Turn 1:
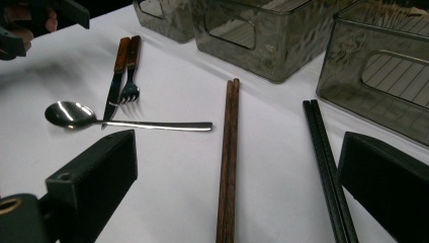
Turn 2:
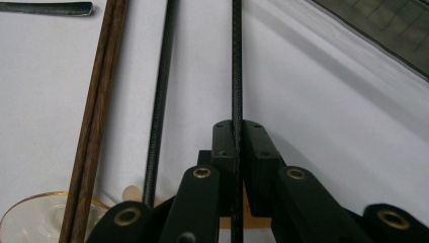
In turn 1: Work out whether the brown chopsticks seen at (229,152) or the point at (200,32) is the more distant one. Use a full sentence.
Given the brown chopsticks seen at (229,152) and the point at (200,32), the farther one from the lens is the point at (200,32).
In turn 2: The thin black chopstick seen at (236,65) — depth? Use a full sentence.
The thin black chopstick seen at (236,65) lies at roughly 12.1 centimetres from the camera.
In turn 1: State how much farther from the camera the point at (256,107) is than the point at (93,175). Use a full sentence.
The front-to-back separation from the point at (93,175) back to the point at (256,107) is 15.8 centimetres.
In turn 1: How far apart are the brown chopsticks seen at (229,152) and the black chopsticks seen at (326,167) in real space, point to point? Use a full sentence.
Between the brown chopsticks seen at (229,152) and the black chopsticks seen at (326,167), the distance is 7.3 centimetres.
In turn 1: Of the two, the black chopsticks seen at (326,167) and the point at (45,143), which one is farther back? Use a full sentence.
Depth comparison of the black chopsticks seen at (326,167) and the point at (45,143): the farther is the point at (45,143).
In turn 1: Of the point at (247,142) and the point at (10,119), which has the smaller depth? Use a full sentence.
Of the point at (247,142) and the point at (10,119), nearest the camera position is the point at (247,142).
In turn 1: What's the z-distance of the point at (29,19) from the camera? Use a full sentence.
The camera's distance to the point at (29,19) comes out to 27.9 centimetres.
